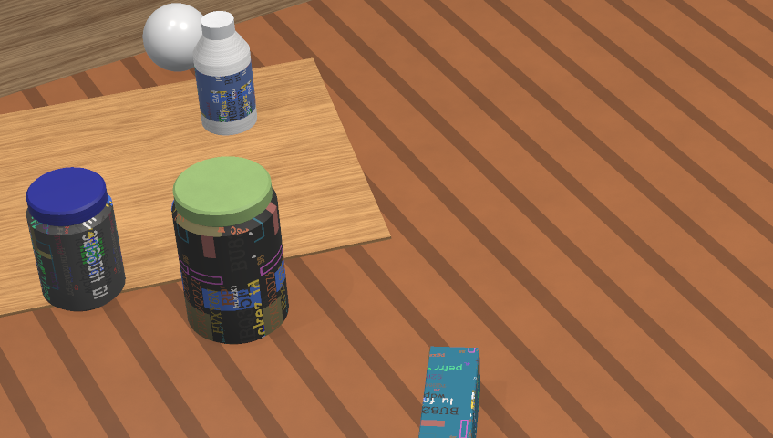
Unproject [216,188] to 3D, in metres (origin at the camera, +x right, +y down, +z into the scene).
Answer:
(-0.132, -0.024, 1.425)

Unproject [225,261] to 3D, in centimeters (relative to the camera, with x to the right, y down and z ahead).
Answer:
(-12.5, 3.3, 142.4)

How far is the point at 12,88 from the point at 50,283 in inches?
69.53

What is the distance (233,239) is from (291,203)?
0.721 ft

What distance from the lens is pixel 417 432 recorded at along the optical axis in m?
1.392

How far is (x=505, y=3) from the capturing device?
188.9cm

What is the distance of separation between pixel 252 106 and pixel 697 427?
0.558 metres

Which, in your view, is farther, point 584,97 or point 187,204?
point 584,97

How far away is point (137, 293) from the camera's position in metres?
1.542

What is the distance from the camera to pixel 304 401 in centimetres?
142.5

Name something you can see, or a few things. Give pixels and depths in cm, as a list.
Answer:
- jar [75,239]: 147.0 cm
- bottle [224,77]: 167.8 cm

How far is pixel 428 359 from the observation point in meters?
1.393

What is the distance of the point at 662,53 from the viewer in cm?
179.8

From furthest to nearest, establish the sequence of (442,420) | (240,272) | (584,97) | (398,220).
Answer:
(584,97) > (398,220) > (240,272) > (442,420)

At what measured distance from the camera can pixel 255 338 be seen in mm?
1476

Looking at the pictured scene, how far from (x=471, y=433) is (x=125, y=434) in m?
0.273

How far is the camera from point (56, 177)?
149.5 cm

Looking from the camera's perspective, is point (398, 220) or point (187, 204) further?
point (398, 220)
